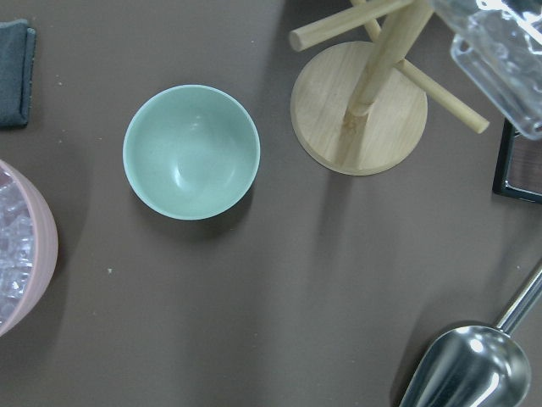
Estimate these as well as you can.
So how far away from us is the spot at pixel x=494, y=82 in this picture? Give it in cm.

20.0 cm

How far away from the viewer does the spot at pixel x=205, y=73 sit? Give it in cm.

44.8 cm

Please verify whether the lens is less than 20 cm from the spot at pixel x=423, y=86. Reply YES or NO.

NO

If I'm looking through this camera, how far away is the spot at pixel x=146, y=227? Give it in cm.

43.2 cm

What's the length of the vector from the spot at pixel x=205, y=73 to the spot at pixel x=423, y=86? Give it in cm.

25.3 cm

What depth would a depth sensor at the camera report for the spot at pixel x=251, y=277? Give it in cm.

42.4 cm

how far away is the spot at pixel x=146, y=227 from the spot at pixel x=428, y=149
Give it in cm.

32.3 cm

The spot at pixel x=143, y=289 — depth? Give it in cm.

42.6 cm

